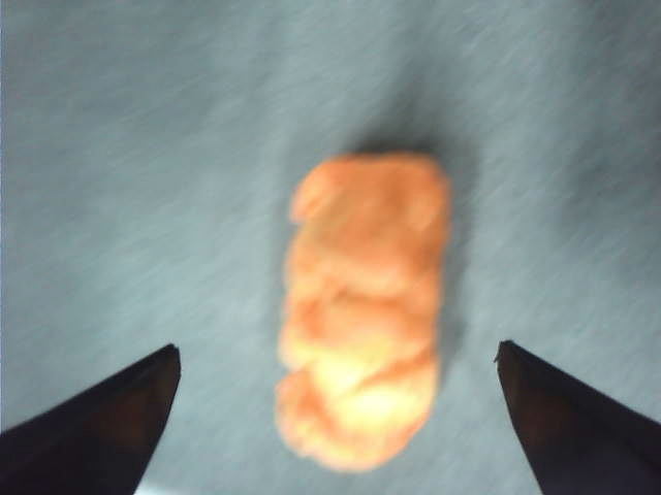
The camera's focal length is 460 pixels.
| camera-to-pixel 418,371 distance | 6.7 in |
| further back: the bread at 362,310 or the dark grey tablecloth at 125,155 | the dark grey tablecloth |
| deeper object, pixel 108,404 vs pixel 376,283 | pixel 376,283 |
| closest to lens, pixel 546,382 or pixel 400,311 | pixel 546,382 |
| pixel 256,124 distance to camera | 8.0 in |
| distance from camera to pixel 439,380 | 7.5 in |
